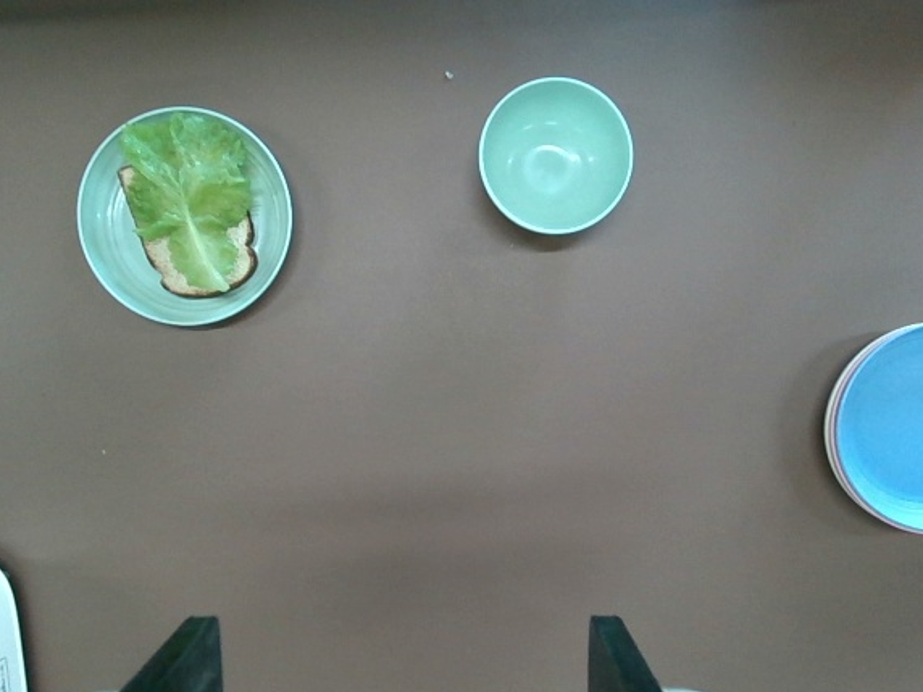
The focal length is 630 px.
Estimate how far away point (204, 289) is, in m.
0.577
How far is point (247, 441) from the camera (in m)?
0.614
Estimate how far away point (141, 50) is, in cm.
59.0
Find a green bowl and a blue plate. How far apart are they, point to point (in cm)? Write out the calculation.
Green bowl: at (557, 149), depth ≈ 58.1 cm
Blue plate: at (897, 402), depth ≈ 58.7 cm
Difference in the image plane ≈ 40.1 cm
Depth difference = 58.7 - 58.1 = 0.6 cm
Distance = √(difference in the image plane² + depth difference²) = √(40.1² + 0.6²) = 40.1 cm
